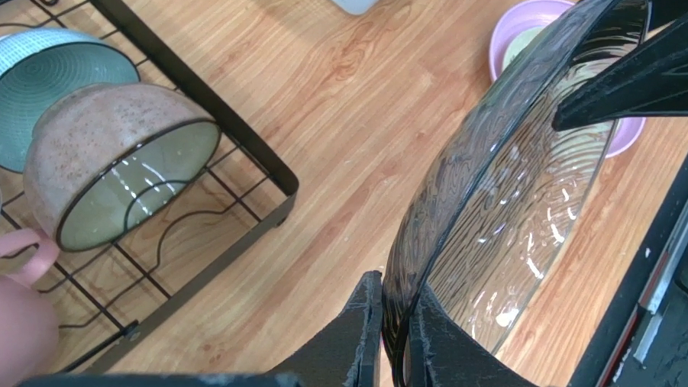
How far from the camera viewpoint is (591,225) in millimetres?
501

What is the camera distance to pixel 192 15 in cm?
49.0

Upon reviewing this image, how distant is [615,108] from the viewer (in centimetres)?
16.8

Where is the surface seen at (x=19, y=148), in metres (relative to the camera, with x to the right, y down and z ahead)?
(-0.211, -0.029, 0.349)

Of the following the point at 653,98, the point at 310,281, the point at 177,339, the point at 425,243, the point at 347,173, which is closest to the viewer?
the point at 425,243

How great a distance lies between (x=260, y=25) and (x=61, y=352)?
0.330 metres

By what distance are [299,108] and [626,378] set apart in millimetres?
413

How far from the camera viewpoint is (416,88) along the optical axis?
0.514 meters

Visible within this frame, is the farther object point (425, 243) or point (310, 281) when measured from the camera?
point (310, 281)

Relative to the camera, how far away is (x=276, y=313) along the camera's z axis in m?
0.414

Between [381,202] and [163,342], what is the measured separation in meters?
0.217

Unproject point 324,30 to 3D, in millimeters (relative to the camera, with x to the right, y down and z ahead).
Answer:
(-17, -164, 514)

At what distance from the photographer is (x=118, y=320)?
1.281 feet

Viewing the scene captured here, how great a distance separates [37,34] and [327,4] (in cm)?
27.3

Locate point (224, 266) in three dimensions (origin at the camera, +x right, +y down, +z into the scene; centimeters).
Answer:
(-8.9, 5.6, 38.3)

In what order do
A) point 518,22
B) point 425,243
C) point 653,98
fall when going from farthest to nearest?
point 518,22, point 653,98, point 425,243

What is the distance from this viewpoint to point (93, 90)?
323 mm

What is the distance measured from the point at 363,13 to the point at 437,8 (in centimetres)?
9.6

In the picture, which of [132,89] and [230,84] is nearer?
[132,89]

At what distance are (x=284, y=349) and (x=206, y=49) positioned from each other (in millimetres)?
281

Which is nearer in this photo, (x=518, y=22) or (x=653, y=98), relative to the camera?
(x=653, y=98)

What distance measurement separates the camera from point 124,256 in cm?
40.7

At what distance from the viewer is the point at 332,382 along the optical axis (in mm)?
70
